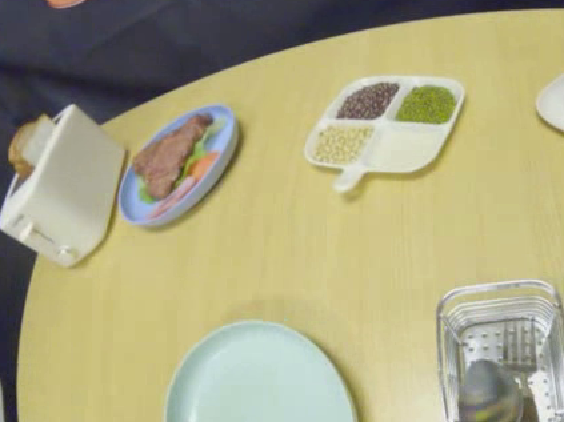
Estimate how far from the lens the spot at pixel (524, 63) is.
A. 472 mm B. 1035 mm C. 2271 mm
A
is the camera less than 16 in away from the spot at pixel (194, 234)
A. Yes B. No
B
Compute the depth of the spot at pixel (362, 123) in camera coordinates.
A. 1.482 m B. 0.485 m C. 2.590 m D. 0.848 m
B
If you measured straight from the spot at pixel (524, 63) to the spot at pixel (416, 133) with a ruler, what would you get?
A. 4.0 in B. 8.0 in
B
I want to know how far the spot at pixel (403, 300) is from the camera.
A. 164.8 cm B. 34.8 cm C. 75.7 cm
B
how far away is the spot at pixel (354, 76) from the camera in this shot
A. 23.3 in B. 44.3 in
A
